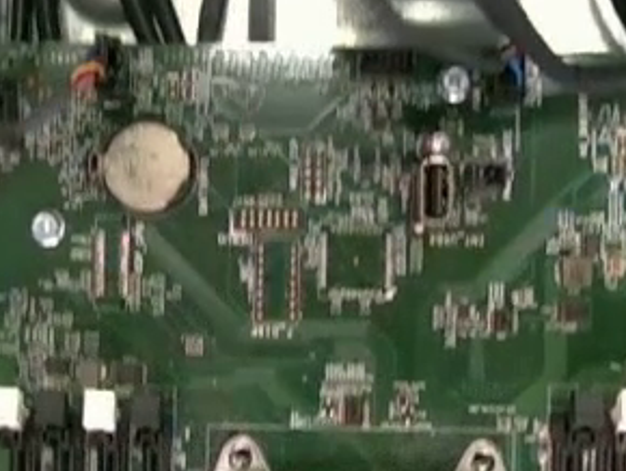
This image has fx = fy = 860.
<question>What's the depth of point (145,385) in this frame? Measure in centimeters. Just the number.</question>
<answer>19.8</answer>
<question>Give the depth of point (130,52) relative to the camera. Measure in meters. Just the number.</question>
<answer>0.205</answer>
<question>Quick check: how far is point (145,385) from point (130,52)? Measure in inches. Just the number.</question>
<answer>3.1</answer>
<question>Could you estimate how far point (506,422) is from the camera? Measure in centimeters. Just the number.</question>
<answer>19.8</answer>
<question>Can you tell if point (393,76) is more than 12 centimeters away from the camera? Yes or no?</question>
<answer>Yes</answer>
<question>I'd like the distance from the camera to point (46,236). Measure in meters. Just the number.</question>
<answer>0.200</answer>
